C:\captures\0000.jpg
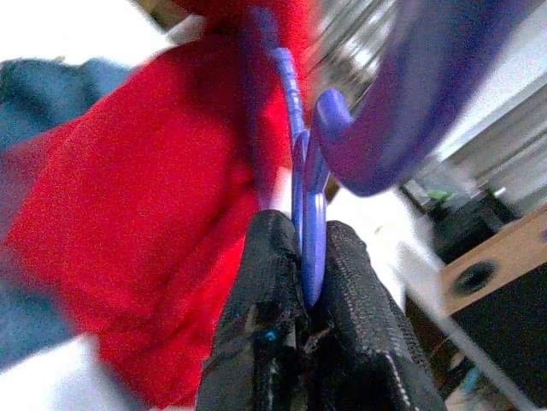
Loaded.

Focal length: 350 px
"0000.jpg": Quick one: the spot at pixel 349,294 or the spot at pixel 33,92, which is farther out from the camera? spot at pixel 33,92
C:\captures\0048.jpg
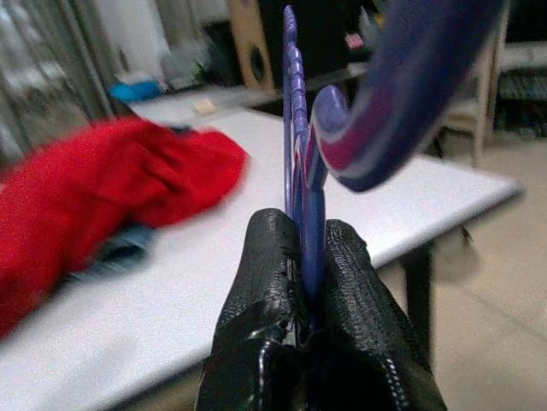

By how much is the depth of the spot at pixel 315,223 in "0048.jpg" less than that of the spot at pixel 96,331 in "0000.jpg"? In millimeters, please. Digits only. 179
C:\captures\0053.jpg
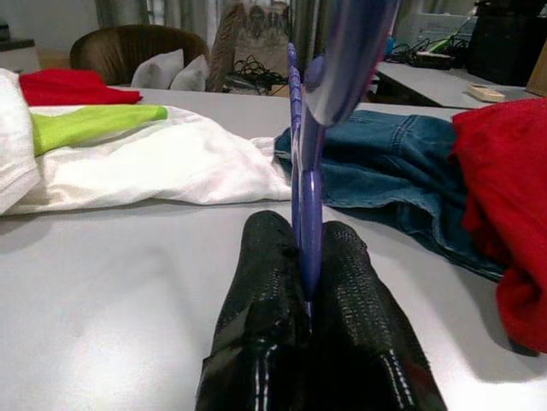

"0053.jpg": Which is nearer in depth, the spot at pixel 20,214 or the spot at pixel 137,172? spot at pixel 20,214
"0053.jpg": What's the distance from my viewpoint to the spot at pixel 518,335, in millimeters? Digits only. 199
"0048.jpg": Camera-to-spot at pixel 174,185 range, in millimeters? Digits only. 406
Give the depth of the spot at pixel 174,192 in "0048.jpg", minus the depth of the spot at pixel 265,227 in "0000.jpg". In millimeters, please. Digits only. 332
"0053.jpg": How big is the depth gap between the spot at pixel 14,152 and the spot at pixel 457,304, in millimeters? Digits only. 48
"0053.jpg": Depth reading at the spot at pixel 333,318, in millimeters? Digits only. 61
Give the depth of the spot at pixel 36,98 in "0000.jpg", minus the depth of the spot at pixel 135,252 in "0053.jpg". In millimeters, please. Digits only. 97
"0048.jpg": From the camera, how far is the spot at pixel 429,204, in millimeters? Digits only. 362
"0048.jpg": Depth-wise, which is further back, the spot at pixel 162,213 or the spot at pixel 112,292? spot at pixel 162,213
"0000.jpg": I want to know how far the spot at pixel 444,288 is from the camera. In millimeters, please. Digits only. 848
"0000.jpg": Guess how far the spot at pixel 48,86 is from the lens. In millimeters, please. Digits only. 376
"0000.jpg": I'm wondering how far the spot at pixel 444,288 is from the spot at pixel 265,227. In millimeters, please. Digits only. 899
